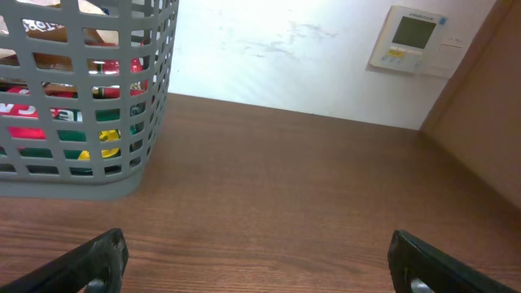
| grip width for the wall panel | 5.3 centimeters |
| the wall panel distance from viewpoint | 55.8 centimeters |
